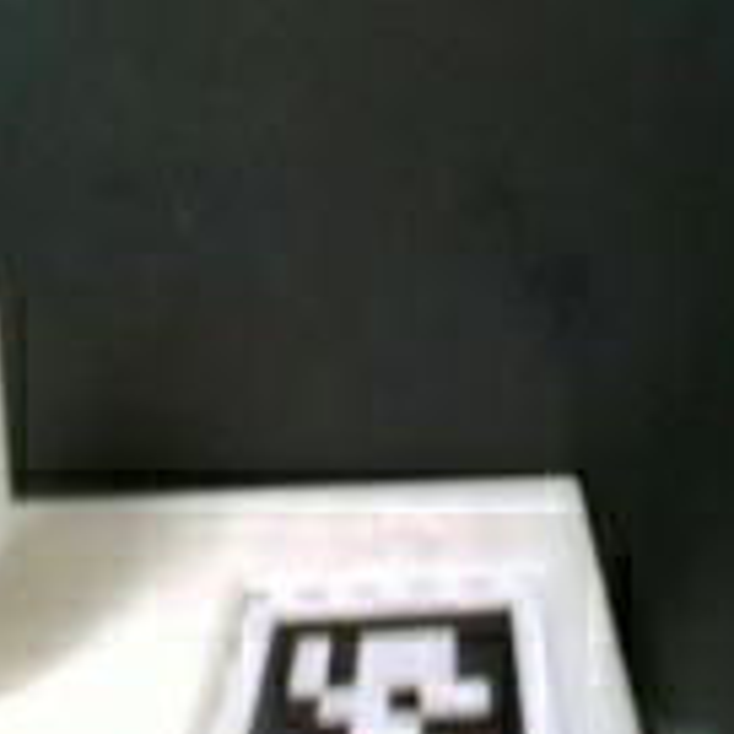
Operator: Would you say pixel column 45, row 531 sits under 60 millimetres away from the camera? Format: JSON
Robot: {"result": false}
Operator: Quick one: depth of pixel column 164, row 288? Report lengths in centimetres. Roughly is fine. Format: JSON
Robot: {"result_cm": 9}
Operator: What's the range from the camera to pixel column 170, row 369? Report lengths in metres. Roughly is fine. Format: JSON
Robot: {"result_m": 0.09}
